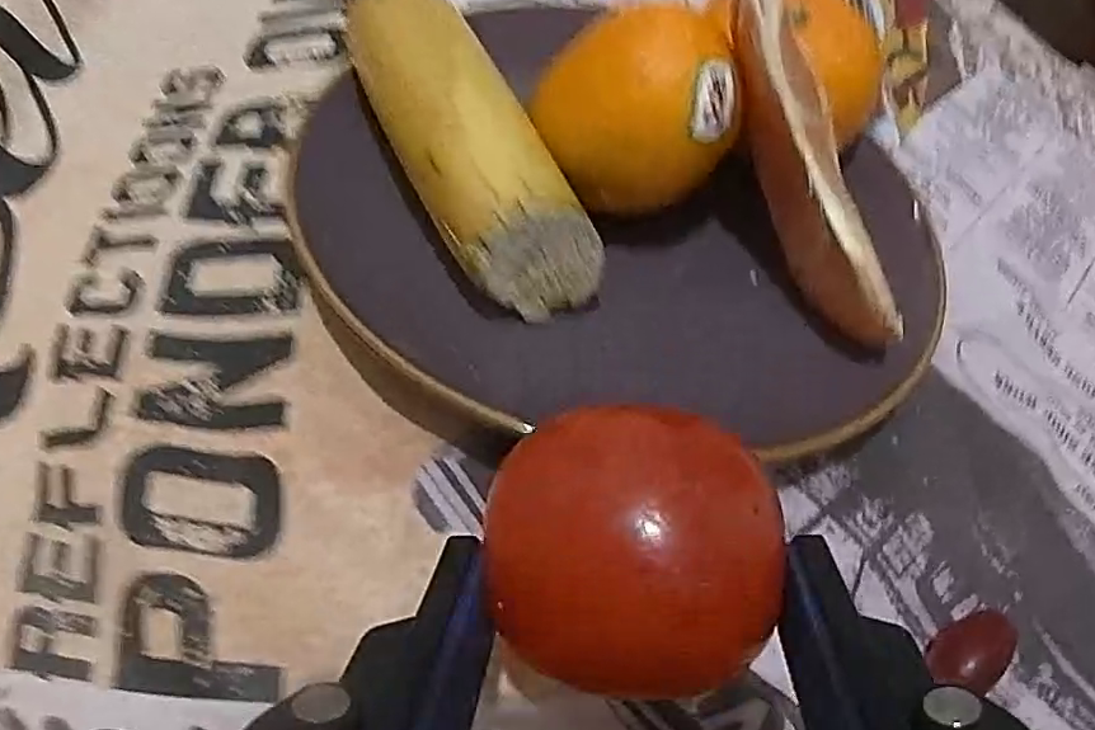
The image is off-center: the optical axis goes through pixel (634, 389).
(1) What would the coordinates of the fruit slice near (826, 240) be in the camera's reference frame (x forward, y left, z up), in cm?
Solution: (19.3, -4.7, 2.9)
